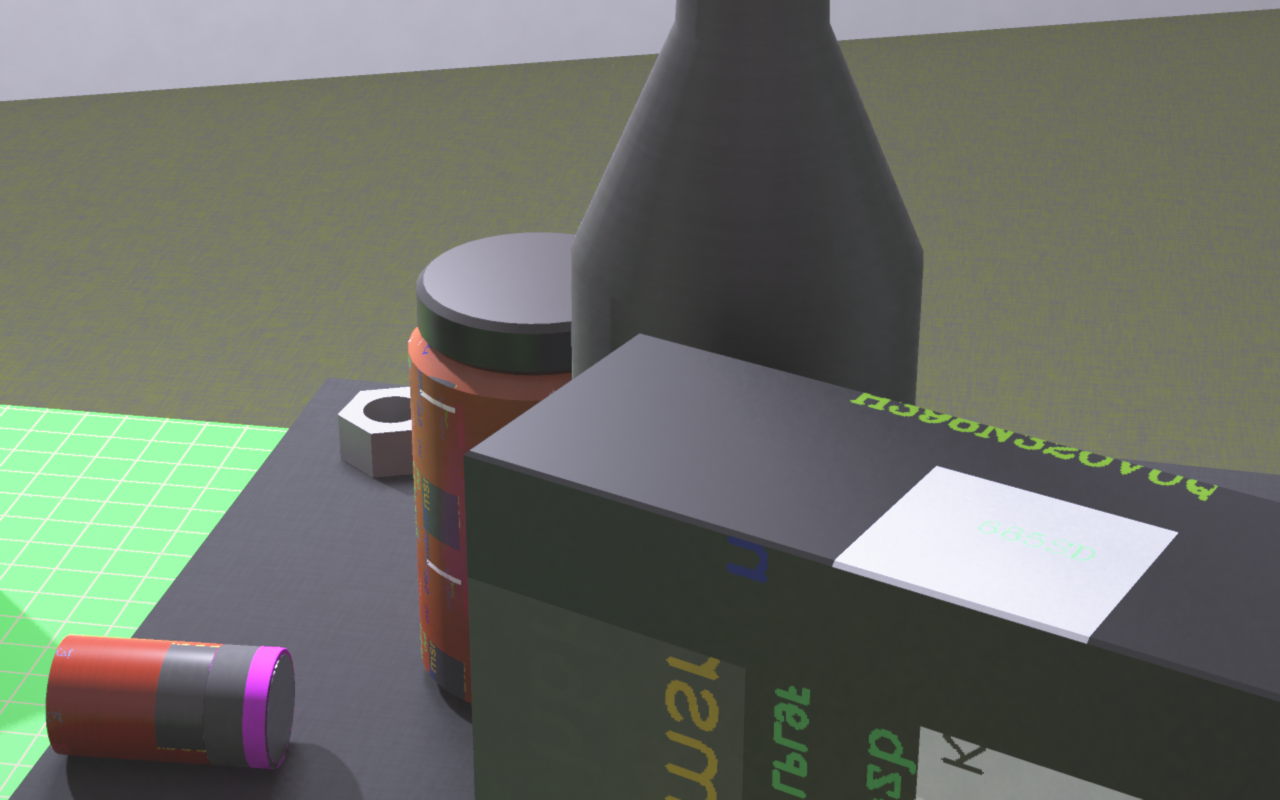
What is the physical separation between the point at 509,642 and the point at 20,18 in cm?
352.3

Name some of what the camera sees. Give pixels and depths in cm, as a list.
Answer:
- nut (378, 432): 82.8 cm

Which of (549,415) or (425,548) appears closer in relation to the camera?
(549,415)

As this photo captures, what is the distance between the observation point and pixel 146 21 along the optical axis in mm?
3838

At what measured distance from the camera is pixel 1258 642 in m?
0.381

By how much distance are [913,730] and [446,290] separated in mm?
292

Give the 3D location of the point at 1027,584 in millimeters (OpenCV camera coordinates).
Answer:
(62, 29, 397)

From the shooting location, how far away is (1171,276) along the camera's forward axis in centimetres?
325.7

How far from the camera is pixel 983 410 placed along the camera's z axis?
291.0cm

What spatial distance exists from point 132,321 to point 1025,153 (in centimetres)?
133.6

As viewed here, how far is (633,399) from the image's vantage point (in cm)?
45.5

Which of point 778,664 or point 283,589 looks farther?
point 283,589

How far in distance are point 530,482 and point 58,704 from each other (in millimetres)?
286

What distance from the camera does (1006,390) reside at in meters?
2.957

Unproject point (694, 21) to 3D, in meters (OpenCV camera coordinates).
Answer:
(0.011, -0.076, 0.505)

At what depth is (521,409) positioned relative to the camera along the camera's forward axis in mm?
657

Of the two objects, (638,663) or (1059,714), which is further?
(638,663)

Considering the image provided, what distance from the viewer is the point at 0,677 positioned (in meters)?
0.727
